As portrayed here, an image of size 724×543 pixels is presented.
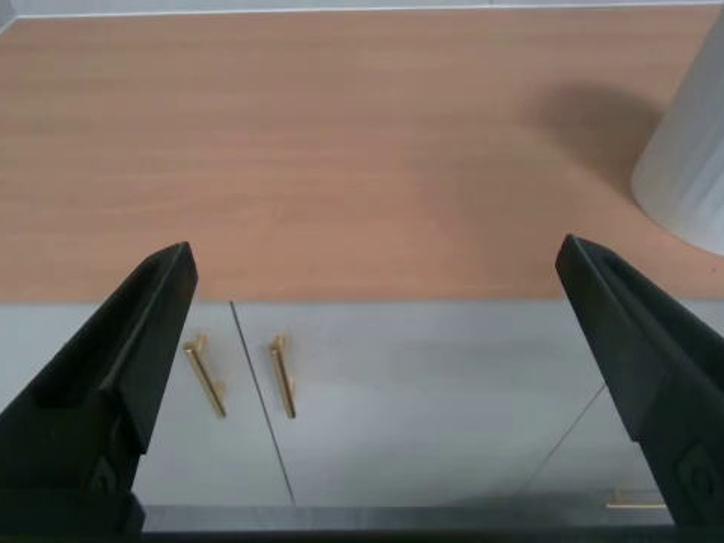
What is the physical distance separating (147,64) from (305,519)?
80.5 cm

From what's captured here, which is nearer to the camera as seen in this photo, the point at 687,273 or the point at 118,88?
the point at 687,273

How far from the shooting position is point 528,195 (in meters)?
0.499

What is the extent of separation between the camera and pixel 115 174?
0.517m

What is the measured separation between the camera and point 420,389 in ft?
1.822

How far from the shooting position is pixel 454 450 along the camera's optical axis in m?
0.706

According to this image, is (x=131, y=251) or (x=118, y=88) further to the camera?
(x=118, y=88)

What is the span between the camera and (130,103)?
2.009 ft

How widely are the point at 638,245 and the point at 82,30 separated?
836 mm

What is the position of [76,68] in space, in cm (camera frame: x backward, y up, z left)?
(-67.6, 28.6, 40.3)

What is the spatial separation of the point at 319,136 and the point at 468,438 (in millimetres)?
440

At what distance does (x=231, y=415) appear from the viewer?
0.597m

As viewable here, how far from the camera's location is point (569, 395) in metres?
0.579

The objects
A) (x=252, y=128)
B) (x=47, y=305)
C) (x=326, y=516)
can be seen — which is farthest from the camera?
(x=326, y=516)

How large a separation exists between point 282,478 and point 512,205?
1.883 feet

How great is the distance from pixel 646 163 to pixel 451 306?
24.9 centimetres

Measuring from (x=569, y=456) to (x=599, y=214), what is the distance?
0.427 metres

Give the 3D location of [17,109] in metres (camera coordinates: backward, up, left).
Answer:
(-0.605, 0.207, 0.439)

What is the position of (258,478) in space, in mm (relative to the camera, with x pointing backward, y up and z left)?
(-787, -337, 168)

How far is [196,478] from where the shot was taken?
0.790m

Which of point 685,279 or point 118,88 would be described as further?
point 118,88

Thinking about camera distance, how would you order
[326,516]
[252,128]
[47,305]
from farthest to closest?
[326,516]
[252,128]
[47,305]

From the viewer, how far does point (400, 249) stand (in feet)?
1.469
